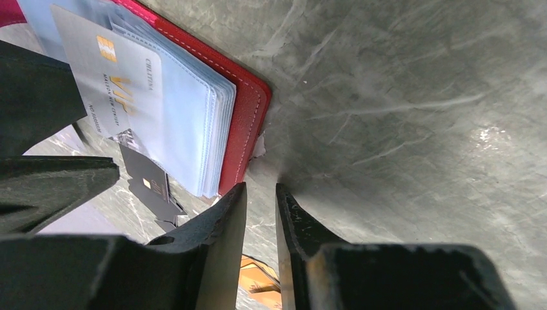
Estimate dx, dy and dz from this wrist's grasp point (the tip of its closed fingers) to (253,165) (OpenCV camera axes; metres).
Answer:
(-0.004, -0.013, 0.002)

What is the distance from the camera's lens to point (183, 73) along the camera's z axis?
11.3cm

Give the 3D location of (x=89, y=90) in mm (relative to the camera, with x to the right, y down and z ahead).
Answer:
(-102, -37, 153)

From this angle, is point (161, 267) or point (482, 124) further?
point (482, 124)

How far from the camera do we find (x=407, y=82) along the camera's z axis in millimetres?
80

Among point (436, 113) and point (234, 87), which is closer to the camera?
point (436, 113)

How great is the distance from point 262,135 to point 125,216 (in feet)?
1.40

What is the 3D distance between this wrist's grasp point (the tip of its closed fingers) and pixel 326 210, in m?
0.04

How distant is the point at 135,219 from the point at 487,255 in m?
0.45

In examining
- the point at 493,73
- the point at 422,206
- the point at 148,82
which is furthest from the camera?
the point at 148,82

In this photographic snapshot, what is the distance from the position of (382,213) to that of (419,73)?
6.5 cm

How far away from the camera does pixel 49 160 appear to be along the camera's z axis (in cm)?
10.8

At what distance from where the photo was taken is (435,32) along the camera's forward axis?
0.07 meters

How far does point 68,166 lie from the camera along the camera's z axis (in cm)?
10.9

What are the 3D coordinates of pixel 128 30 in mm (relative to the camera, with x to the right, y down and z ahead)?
(-61, -53, 116)

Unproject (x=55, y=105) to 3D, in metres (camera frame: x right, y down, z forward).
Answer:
(-0.128, -0.030, 0.162)

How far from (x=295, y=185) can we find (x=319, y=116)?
48mm

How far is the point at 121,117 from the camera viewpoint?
161 millimetres

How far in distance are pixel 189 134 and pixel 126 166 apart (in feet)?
0.53

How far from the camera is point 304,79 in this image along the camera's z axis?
0.10 m

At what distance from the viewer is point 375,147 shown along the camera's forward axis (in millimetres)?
100

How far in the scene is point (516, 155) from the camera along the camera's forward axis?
0.249 ft

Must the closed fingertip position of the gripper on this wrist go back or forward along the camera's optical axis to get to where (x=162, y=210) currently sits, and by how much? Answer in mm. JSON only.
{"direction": "forward", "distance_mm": 150}

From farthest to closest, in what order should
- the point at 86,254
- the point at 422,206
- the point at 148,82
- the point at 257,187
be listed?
the point at 257,187
the point at 148,82
the point at 422,206
the point at 86,254

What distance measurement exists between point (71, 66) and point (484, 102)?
180 millimetres

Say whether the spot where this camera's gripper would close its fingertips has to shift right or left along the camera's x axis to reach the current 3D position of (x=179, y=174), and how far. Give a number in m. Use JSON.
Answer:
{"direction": "left", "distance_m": 0.052}
